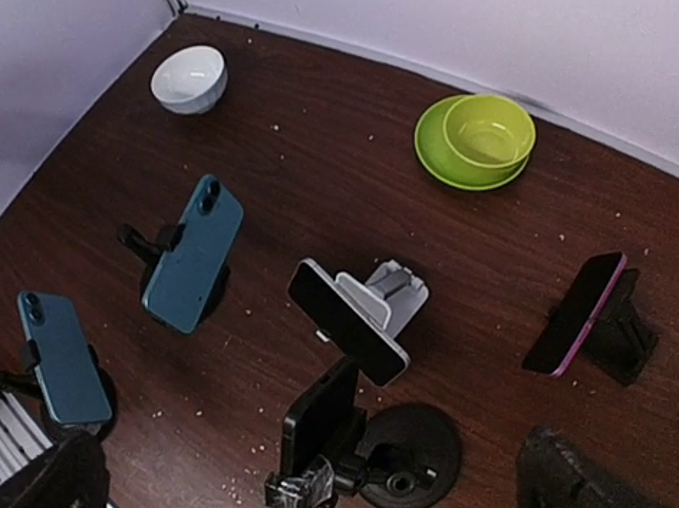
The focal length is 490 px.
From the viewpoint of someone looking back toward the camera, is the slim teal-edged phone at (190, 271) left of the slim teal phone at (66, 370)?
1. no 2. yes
2.
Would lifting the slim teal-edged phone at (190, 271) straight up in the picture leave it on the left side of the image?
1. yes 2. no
1.
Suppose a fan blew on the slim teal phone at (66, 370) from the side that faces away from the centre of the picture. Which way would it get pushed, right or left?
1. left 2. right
2.
